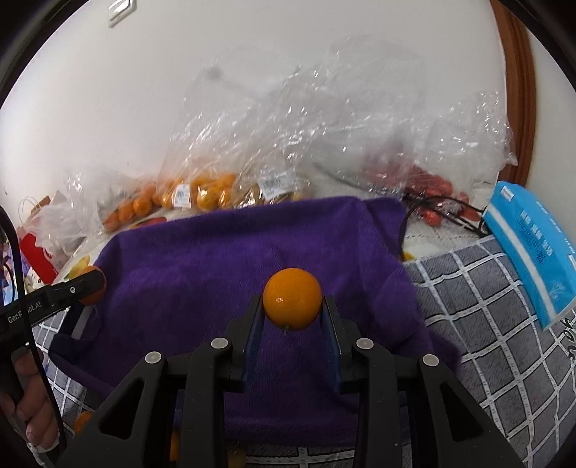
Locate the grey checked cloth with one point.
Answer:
[478,324]

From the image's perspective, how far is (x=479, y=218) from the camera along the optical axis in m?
0.212

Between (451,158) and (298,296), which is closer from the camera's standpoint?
(298,296)

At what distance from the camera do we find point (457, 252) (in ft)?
0.576

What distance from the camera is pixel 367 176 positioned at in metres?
0.238

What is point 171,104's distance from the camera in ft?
1.011

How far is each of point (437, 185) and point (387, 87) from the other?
15.0 centimetres

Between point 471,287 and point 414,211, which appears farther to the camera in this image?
point 414,211

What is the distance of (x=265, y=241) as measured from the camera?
23.3cm

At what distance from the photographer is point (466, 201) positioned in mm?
227

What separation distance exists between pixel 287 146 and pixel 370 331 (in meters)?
0.215

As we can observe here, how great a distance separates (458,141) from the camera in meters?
0.232

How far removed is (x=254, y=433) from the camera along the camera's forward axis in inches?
3.01

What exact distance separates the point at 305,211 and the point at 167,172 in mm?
279

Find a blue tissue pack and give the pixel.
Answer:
(533, 248)

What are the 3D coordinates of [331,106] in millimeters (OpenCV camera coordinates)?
(40, -143, 194)

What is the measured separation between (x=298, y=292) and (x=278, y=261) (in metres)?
0.106

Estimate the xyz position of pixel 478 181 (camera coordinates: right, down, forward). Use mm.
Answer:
(303, -104, 255)

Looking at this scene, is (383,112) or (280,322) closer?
(280,322)
